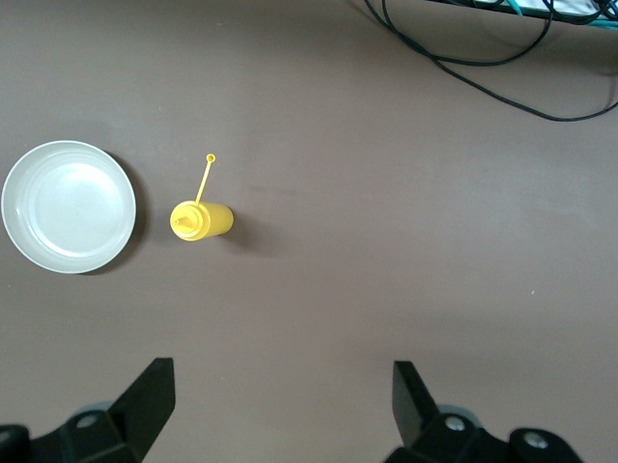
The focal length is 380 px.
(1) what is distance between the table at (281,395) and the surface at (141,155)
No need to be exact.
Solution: About 43 centimeters.
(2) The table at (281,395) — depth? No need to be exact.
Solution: Approximately 59 centimeters.
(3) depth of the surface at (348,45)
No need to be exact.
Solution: The depth is 57 centimeters.
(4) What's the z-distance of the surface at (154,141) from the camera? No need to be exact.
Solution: 57 centimeters from the camera.
